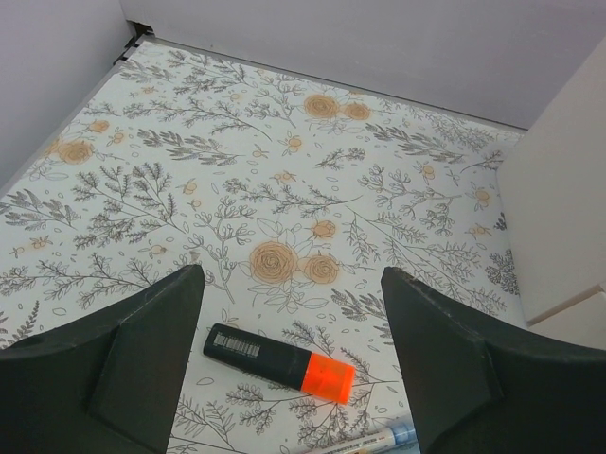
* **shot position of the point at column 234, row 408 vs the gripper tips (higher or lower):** lower
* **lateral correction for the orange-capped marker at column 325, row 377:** right
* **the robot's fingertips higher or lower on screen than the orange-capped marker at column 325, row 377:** higher
